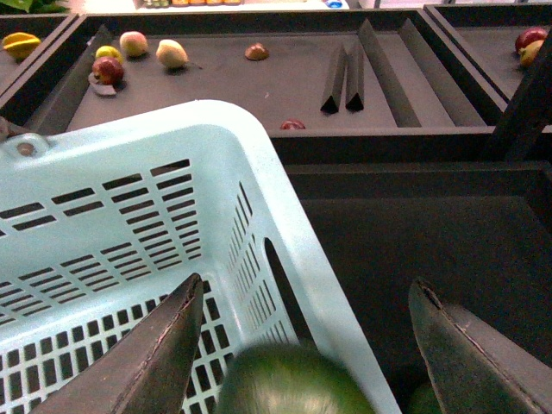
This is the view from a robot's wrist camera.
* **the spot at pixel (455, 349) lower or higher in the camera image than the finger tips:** lower
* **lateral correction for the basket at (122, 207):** left
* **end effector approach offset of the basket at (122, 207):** 13.1 centimetres
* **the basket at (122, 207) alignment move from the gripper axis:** left: 11.5 centimetres, down: 4.7 centimetres
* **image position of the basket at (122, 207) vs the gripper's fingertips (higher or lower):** higher
